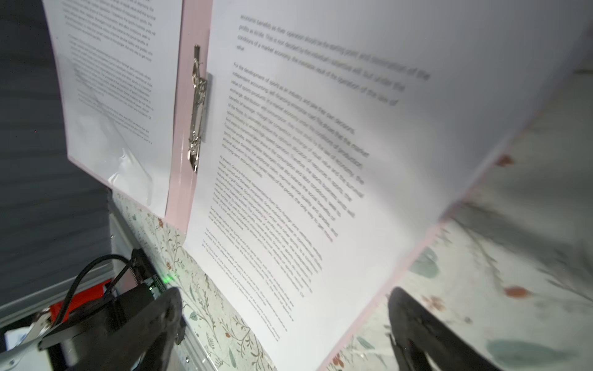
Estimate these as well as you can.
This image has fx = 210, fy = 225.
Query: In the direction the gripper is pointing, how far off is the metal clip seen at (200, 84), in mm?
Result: Estimated 157 millimetres.
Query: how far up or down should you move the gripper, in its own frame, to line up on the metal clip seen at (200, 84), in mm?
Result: The gripper should go 75 millimetres up.
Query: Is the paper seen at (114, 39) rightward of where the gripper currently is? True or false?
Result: false
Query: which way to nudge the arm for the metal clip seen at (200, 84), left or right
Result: Easy: left.
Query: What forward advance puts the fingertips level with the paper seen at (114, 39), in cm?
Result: 22.4 centimetres in the pointing direction.
